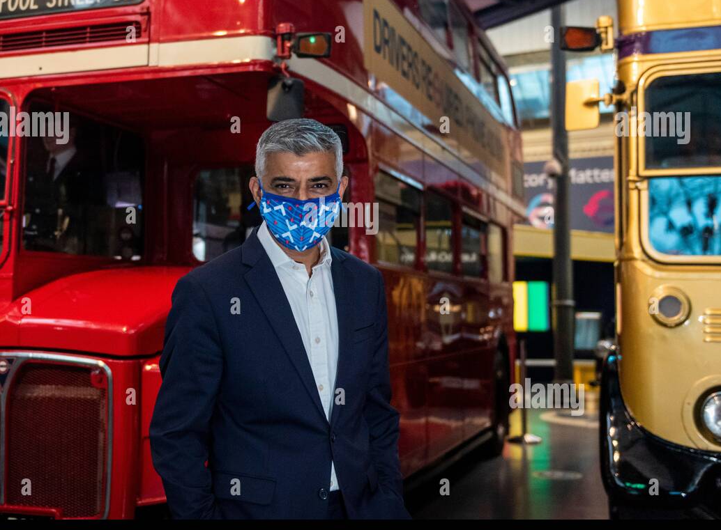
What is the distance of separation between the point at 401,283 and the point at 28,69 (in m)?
2.78

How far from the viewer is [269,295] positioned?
7.62 feet

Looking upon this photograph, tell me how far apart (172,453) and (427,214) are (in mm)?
4799

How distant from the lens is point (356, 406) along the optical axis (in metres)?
2.39

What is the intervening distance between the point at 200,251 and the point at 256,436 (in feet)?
11.2

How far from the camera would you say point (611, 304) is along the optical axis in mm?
19526

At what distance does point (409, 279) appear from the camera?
20.4 feet

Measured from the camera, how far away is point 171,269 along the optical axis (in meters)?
4.92

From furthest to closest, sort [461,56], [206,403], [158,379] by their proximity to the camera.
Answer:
[461,56] > [158,379] > [206,403]

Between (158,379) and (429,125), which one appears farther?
(429,125)

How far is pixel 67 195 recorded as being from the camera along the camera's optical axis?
471 cm

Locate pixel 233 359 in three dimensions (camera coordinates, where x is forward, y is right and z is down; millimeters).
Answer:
(2262, -329, 246)

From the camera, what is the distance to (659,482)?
13.2 ft

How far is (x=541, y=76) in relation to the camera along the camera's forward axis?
2735 centimetres

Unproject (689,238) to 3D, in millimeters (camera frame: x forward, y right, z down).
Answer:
(4313, 1613, -131)

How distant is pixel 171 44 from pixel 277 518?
2.78 metres

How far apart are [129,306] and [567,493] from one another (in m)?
4.77

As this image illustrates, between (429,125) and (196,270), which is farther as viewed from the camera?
(429,125)

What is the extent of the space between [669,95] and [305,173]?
269 centimetres

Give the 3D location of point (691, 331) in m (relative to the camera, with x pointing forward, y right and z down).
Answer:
(4.22, 1.58, 0.32)

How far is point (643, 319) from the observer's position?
4320 millimetres

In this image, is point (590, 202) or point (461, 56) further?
point (590, 202)

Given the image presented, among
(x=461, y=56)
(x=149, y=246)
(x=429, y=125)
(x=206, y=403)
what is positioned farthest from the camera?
(x=461, y=56)
